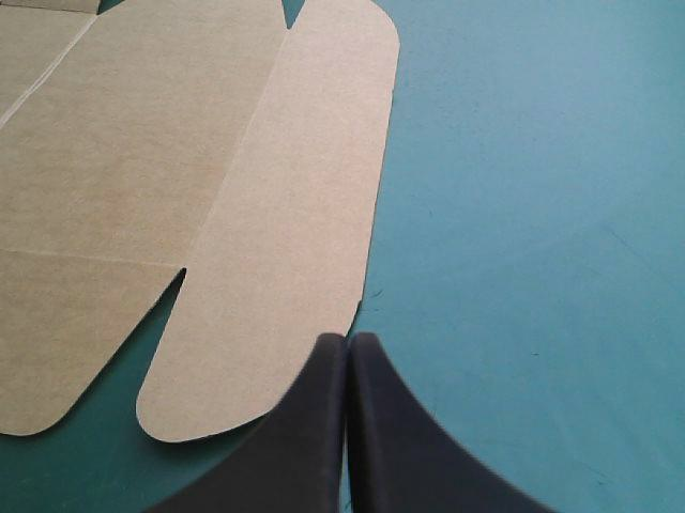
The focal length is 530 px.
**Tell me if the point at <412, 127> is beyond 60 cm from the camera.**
Nope

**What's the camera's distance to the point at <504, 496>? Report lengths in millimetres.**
Depth: 63 mm.

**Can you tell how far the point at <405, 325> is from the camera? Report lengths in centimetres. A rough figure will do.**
I'd say 29 cm.

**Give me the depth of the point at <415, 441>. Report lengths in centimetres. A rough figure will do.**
Looks like 8 cm.

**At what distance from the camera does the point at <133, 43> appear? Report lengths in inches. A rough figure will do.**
The depth is 18 in.

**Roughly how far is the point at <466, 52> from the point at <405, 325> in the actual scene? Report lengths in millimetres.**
About 283 mm.

